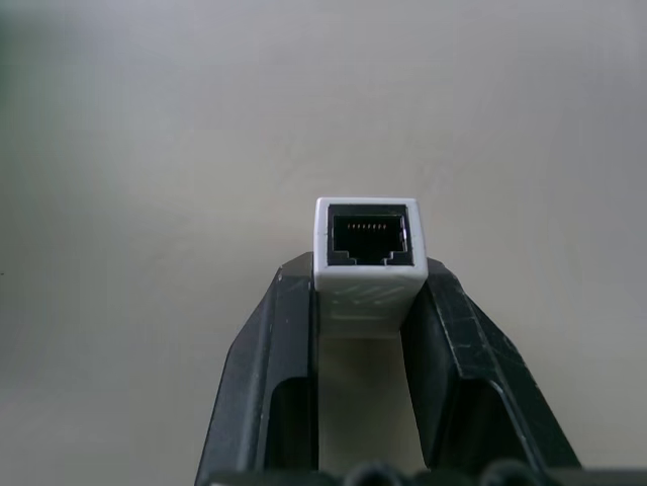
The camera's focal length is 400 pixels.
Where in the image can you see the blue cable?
No blue cable in view, so I can't say.
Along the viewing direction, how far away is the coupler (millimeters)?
83 millimetres.
